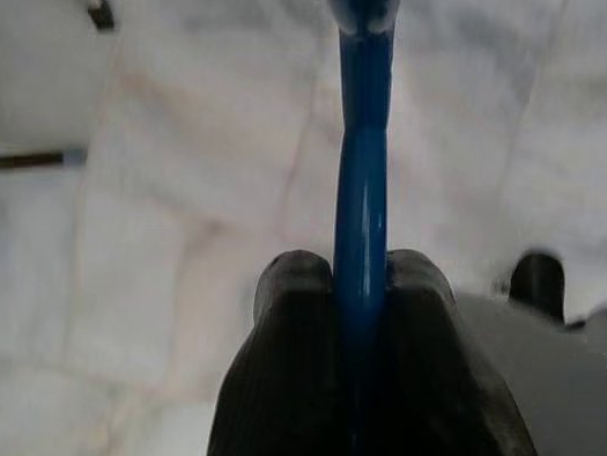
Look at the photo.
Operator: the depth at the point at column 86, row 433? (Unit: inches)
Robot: 26.0 inches
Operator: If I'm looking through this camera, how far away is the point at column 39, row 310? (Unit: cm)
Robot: 65.8 centimetres
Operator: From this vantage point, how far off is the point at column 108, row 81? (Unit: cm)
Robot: 64.3 centimetres
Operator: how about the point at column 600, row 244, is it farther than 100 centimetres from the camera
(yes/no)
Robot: no
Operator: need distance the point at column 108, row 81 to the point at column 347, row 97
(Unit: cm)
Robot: 64.4 centimetres
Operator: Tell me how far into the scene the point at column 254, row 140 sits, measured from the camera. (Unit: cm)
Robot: 63.7 centimetres
